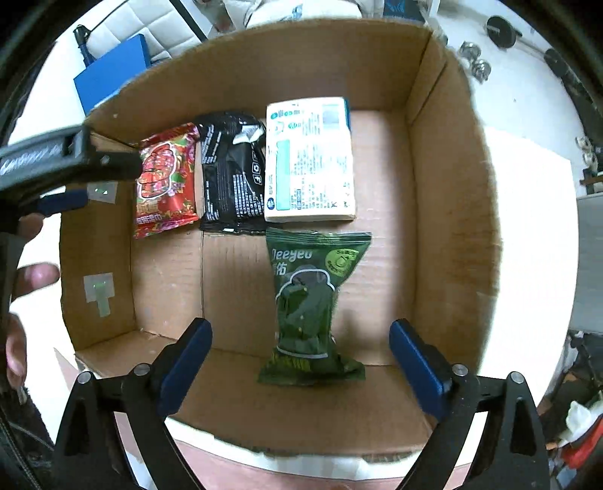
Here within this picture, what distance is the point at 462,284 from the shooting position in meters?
0.107

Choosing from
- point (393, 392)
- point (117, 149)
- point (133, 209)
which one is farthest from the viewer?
point (133, 209)

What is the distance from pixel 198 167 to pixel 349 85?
0.163 m

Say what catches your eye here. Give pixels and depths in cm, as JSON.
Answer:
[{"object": "green pack", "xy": [313, 305], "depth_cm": 15.8}, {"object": "tissue pack", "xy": [309, 162], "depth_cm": 14.5}, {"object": "red pack", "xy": [166, 185], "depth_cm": 18.2}]

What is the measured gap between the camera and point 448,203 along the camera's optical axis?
12.3cm

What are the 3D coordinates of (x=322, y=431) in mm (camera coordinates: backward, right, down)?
(-107, 12, 104)

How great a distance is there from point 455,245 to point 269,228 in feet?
0.443

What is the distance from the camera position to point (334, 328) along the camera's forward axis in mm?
192

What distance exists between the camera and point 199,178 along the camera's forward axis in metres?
0.209

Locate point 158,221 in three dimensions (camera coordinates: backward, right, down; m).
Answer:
(-0.190, -0.138, -0.031)

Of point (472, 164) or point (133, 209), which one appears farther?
point (133, 209)

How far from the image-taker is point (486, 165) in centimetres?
7.9

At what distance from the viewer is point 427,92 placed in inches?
4.74

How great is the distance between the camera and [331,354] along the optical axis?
0.159 metres

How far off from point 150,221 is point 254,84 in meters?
0.157

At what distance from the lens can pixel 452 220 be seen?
0.119 m

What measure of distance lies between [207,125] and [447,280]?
24.0cm

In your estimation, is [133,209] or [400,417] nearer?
[400,417]
